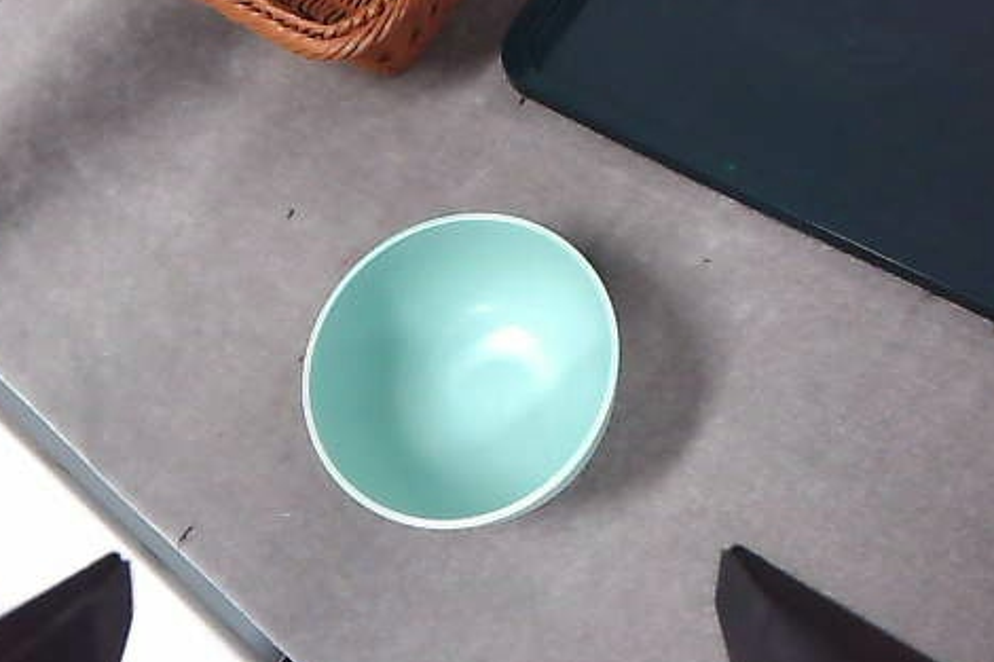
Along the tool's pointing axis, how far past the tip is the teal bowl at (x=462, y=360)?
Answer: Approximately 0.264 meters
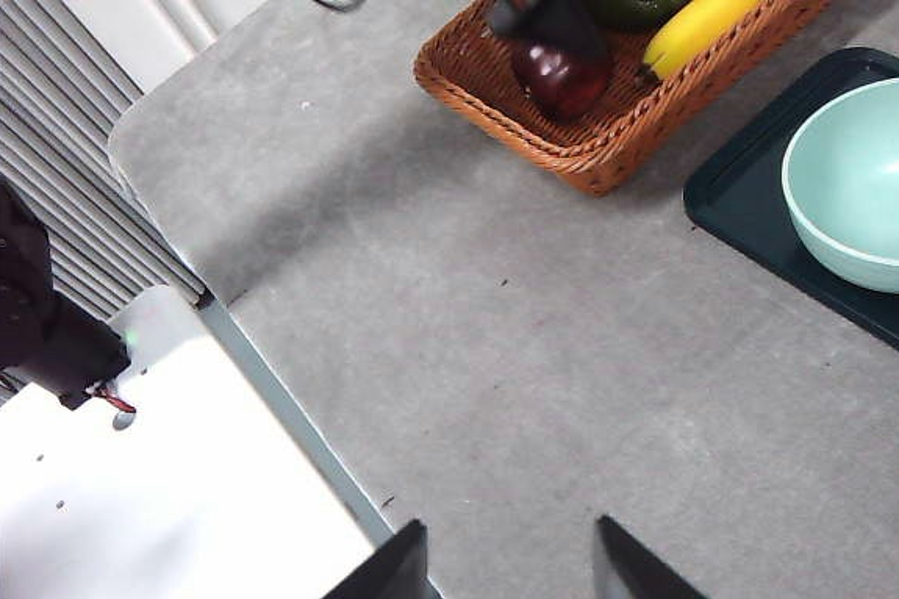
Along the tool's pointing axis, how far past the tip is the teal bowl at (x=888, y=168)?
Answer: Approximately 0.304 meters
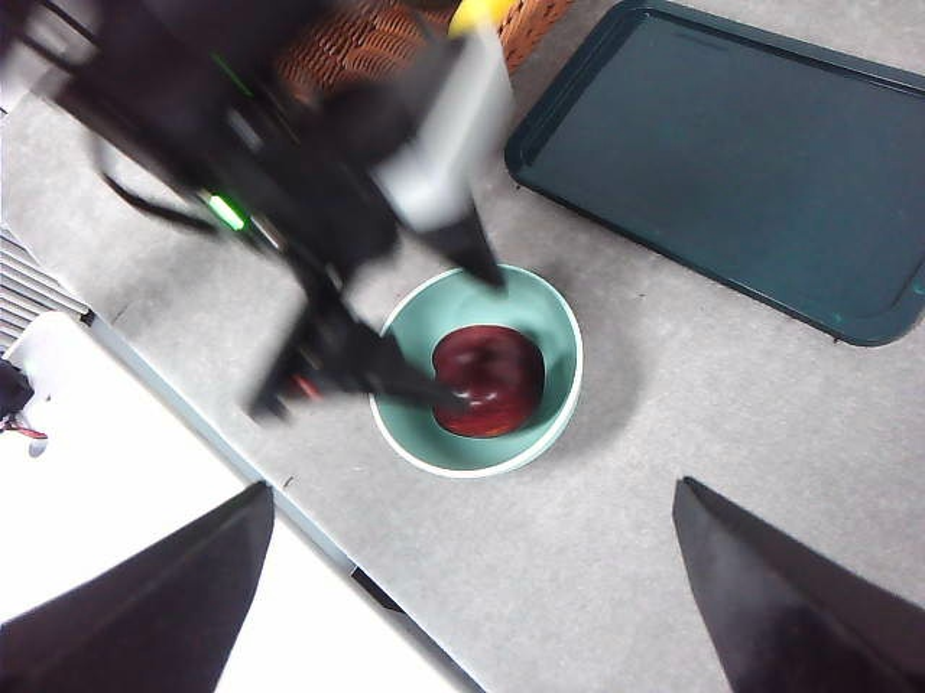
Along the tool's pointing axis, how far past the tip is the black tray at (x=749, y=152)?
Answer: Approximately 0.306 meters
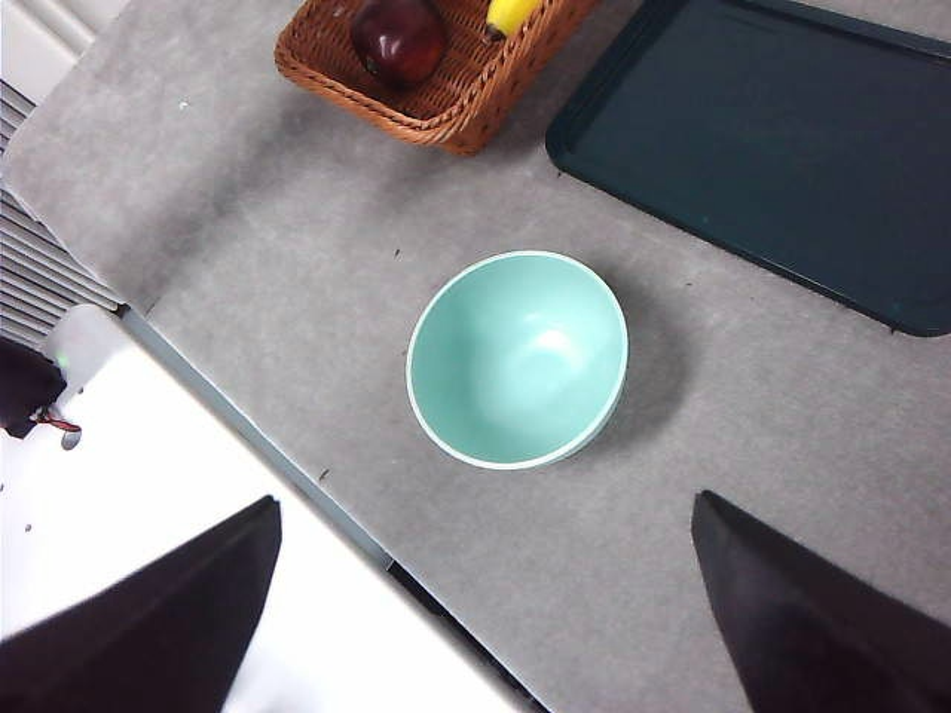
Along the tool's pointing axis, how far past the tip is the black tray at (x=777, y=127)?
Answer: Approximately 0.313 meters
